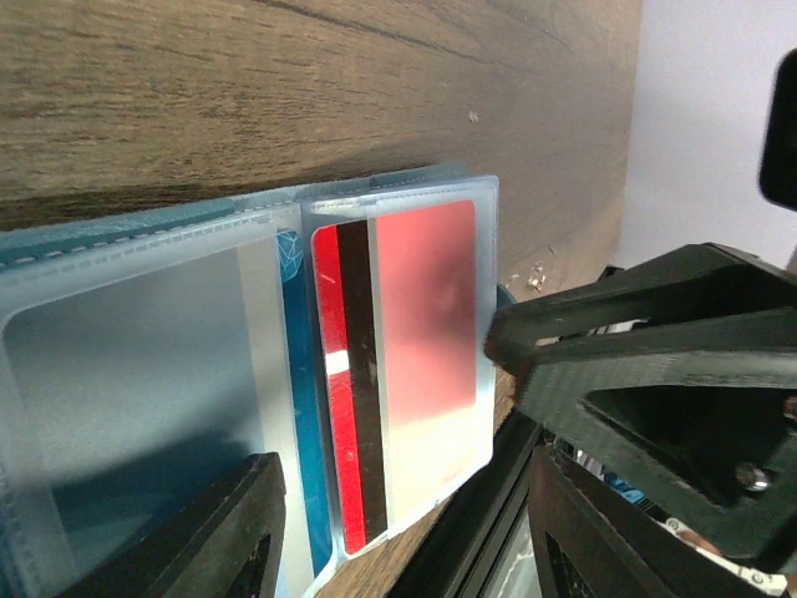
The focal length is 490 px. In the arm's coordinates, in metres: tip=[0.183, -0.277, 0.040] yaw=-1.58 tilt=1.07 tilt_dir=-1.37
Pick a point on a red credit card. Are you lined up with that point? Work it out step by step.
Red credit card: at (424, 313)
Going straight down, the gripper lands at: (308, 449)
Gap right in the image ≈ 0.038 m
Gap up in the image ≈ 0.022 m
Image right, in the arm's axes = (cos(yaw), sin(yaw)) = (cos(-1.58), sin(-1.58)) = (-0.009, -1.000)
Image up, in the arm's axes = (-sin(yaw), cos(yaw)) = (1.000, -0.009)
Move = gap right × image right + gap up × image up = 0.038 × (-0.009, -1.000) + 0.022 × (1.000, -0.009) = (0.022, -0.038) m
Target = tip + move = (0.183, -0.277) + (0.022, -0.038) = (0.205, -0.315) m
Length of the move = √(0.022² + (-0.038)²) = 0.044 m
Lined up (within 0.02 m)? 0.044 ≥ 0.02, so no
